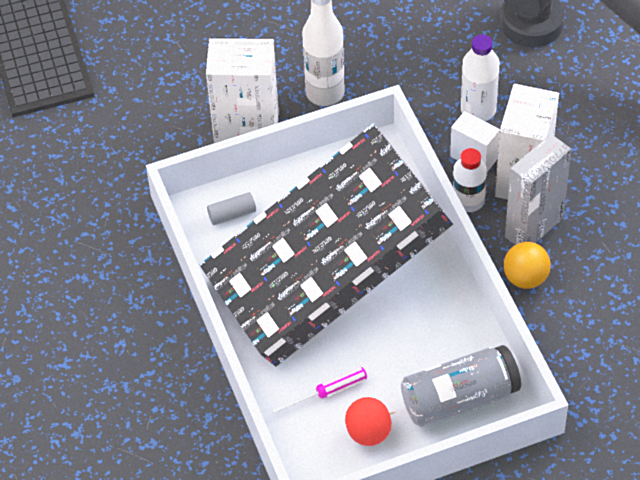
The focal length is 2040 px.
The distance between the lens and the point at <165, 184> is three hundred three centimetres.
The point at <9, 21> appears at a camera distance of three hundred twenty-four centimetres.
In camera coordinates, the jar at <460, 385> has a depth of two hundred seventy-seven centimetres.
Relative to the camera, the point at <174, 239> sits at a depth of two hundred ninety-five centimetres.
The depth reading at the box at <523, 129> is two hundred ninety-one centimetres.
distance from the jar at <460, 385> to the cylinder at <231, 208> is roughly forty-six centimetres
